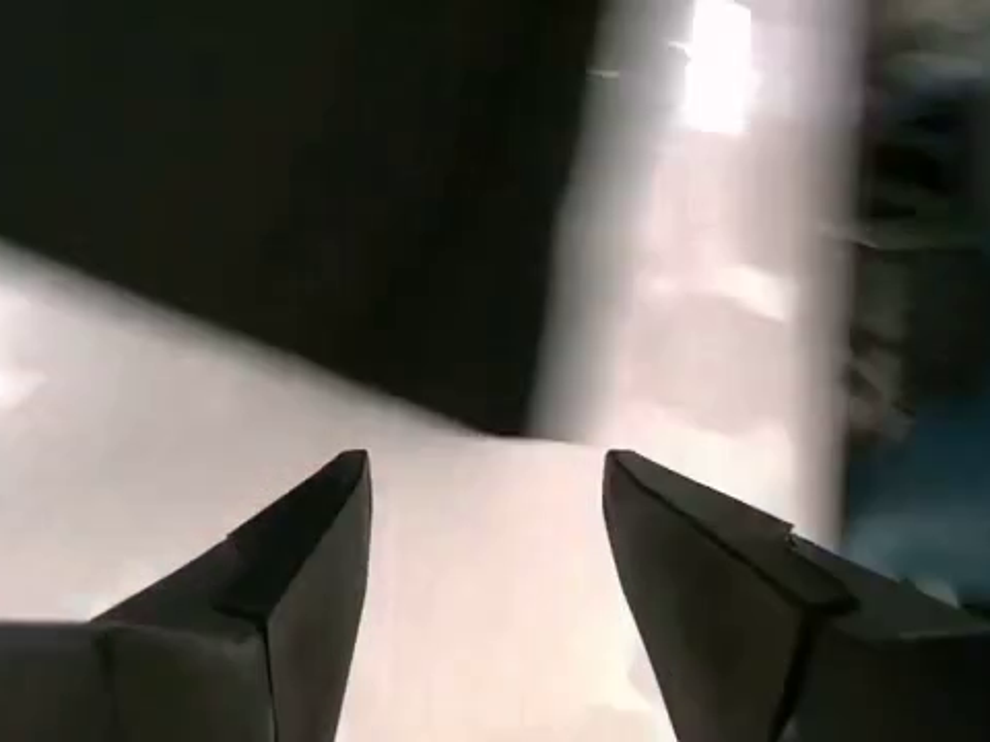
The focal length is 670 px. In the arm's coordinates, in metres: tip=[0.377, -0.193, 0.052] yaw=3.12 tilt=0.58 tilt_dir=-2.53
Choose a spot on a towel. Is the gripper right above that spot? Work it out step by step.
Towel: pixel (277, 186)
Spot straight below the gripper: (359, 454)
Gap right in the picture ≈ -0.019 m
Gap up in the picture ≈ 0.061 m
Picture right, in the arm's axes = (cos(yaw), sin(yaw)) = (cos(3.12), sin(3.12)) = (-1.000, 0.022)
Picture up, in the arm's axes = (-sin(yaw), cos(yaw)) = (-0.022, -1.000)
Move = gap right × picture right + gap up × picture up = -0.019 × (-1.000, 0.022) + 0.061 × (-0.022, -1.000) = (0.018, -0.061) m
Target = tip + move = (0.377, -0.193) + (0.018, -0.061) = (0.395, -0.254) m
Distance to move = √(0.018² + (-0.061)²) = 0.064 m
Lined up (within 0.02 m)? 0.064 ≥ 0.02, so no
